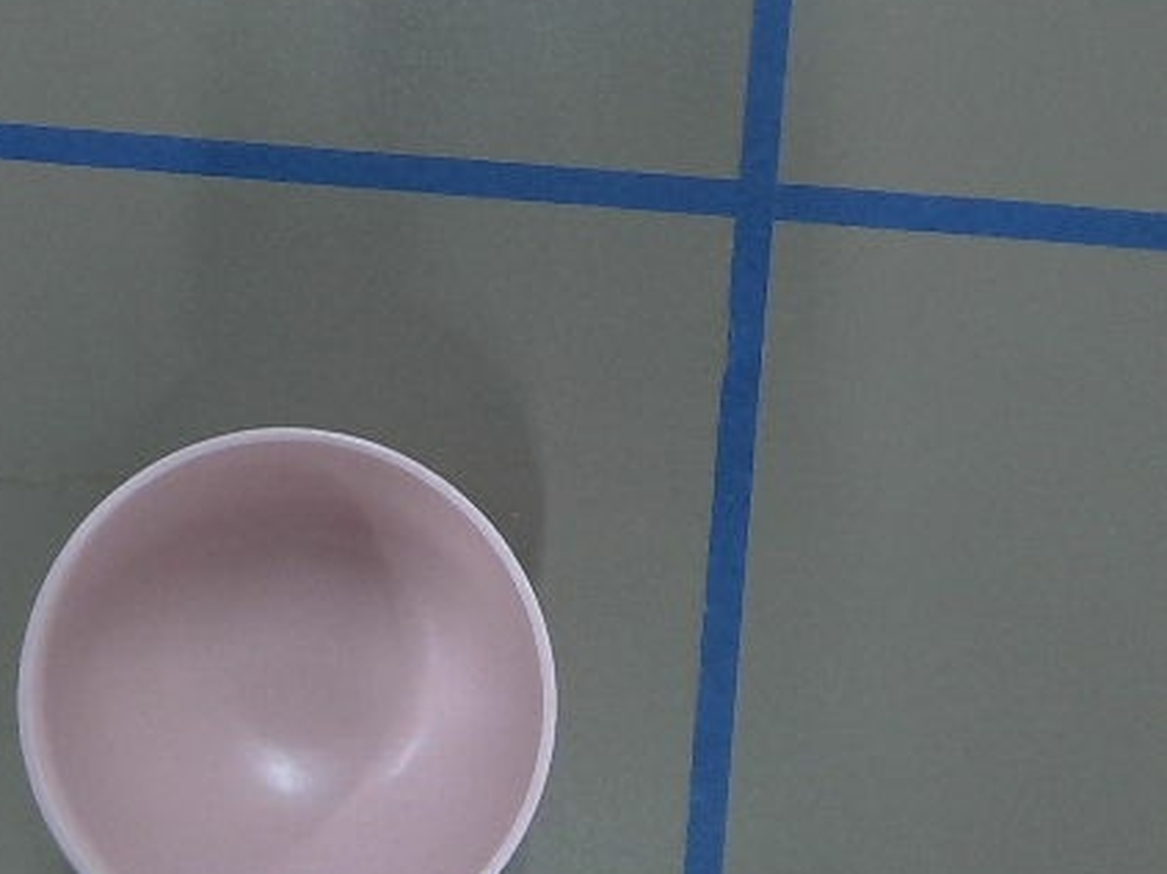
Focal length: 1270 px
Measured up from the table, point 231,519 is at 17 millimetres.
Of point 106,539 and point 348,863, point 348,863 is lower.
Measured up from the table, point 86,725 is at 40 millimetres.
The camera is 351 millimetres above the table.
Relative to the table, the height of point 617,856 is 0 millimetres.
